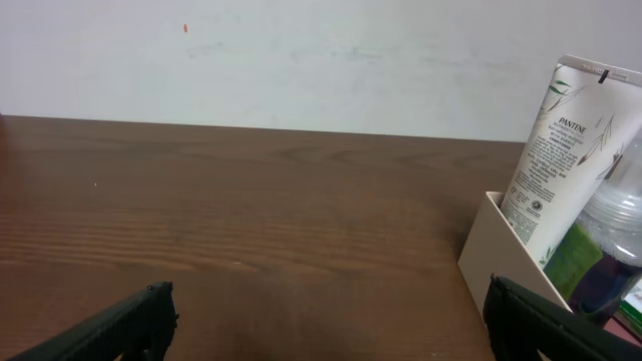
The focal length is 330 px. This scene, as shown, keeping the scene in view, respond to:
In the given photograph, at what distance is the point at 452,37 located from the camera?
53.9 cm

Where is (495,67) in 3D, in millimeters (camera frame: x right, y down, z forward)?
(300, -199, 566)

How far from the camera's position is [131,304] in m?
0.076

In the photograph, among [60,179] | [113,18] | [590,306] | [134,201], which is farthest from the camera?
[113,18]

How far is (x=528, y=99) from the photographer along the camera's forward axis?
23.57 inches

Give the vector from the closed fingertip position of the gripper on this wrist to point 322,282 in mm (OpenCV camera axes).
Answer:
(0, 63, 216)

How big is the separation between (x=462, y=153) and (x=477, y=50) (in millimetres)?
177

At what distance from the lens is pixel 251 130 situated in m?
0.601

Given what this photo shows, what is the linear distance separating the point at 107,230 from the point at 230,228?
130mm

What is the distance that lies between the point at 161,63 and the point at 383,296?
0.517 metres

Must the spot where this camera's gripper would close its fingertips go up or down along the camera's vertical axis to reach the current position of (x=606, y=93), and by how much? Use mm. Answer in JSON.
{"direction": "up", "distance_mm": 91}

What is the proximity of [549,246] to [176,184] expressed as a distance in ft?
1.381

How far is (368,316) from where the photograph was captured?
0.926 feet

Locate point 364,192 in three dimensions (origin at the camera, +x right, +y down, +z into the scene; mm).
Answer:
(56, 15, 451)

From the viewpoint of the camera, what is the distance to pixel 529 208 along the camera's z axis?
25.4cm

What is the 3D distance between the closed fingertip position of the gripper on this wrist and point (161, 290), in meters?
0.044

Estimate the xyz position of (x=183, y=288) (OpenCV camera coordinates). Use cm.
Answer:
(-12.8, 9.7, 29.4)

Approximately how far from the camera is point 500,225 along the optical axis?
0.267 m

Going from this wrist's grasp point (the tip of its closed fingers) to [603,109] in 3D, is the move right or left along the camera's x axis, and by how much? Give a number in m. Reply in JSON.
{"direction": "right", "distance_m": 0.183}

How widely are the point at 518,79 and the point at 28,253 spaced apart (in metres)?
0.734

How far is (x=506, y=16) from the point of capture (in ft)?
1.719

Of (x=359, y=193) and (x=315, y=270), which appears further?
(x=359, y=193)

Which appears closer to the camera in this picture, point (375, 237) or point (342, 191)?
point (375, 237)

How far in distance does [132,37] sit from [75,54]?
0.346 ft

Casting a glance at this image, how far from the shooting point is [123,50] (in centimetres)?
53.8

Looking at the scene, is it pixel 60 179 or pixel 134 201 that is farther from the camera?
pixel 60 179

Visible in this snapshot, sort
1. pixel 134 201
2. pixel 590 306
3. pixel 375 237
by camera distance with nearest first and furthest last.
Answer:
pixel 590 306
pixel 375 237
pixel 134 201
